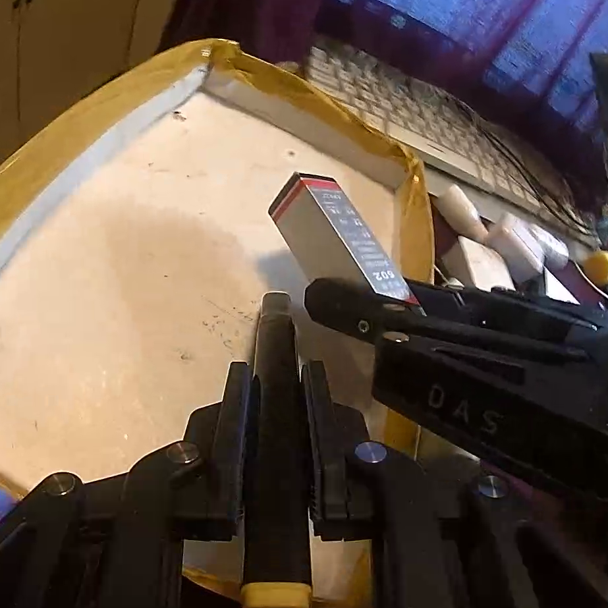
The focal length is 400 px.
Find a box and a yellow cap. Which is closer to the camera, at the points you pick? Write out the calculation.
Box: at (335, 235), depth ≈ 15.8 cm
Yellow cap: at (277, 605), depth ≈ 5.2 cm
Comparison: 5.2 < 15.8
Answer: yellow cap
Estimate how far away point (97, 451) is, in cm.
12.0
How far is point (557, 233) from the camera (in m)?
0.385
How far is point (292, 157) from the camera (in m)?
0.266
